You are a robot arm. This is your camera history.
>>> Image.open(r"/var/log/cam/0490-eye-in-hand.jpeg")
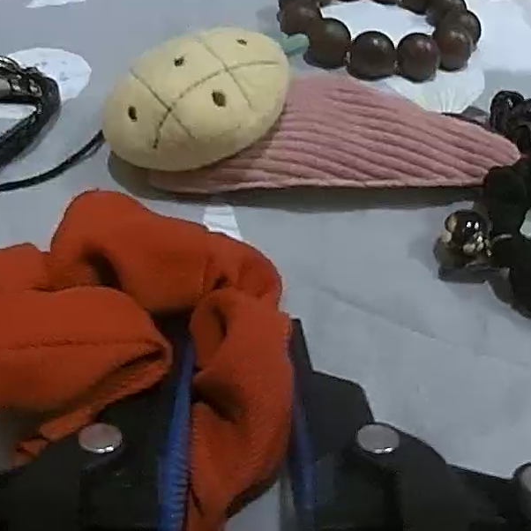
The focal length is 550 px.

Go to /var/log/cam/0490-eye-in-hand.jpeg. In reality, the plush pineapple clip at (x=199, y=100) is 6.0 centimetres wide.
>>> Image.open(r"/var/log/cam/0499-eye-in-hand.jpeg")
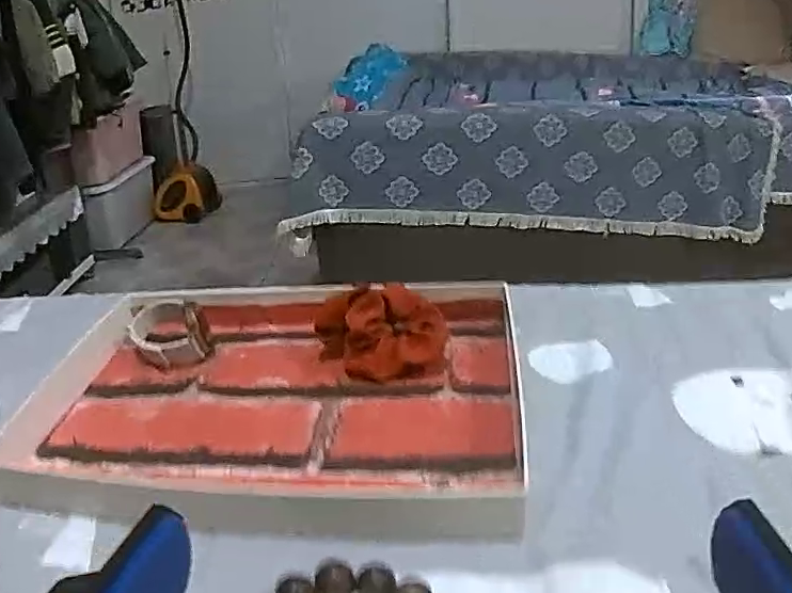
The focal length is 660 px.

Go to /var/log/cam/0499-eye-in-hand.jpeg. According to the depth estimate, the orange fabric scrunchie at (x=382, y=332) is 46.6 centimetres from the camera.
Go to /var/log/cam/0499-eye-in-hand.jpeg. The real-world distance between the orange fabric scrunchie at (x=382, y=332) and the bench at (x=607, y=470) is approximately 18.9 centimetres.
